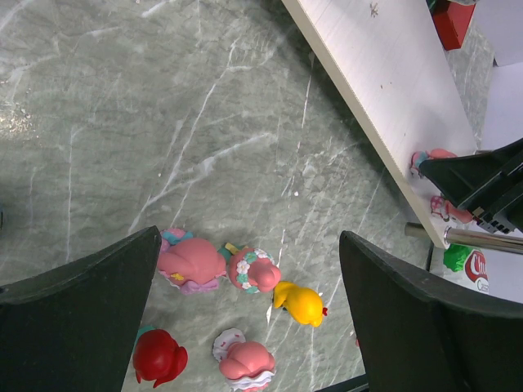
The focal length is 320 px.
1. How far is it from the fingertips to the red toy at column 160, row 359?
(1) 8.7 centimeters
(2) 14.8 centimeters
2
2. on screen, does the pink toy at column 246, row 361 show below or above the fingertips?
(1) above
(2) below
2
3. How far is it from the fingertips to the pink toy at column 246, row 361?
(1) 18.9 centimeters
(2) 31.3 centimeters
1
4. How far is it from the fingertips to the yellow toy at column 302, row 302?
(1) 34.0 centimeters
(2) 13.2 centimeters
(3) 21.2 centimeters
3
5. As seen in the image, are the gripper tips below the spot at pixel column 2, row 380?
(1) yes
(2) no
2
